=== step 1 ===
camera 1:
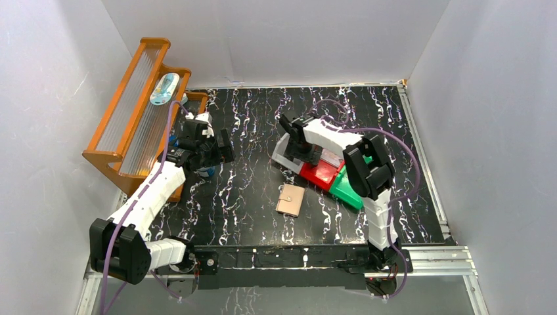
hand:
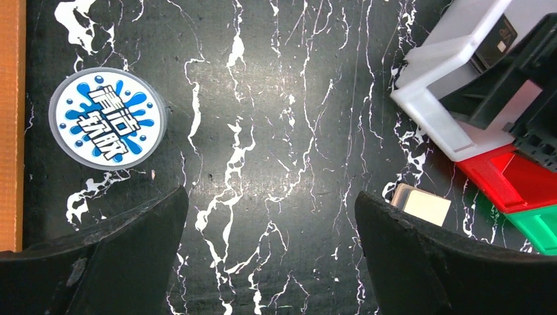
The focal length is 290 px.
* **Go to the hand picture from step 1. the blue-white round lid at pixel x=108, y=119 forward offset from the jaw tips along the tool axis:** 49 mm
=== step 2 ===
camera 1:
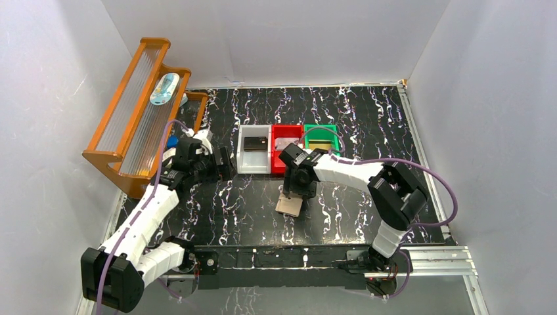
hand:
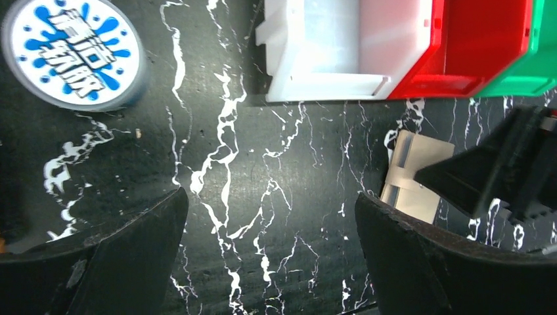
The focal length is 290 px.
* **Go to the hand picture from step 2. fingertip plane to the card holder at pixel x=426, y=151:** 129 mm
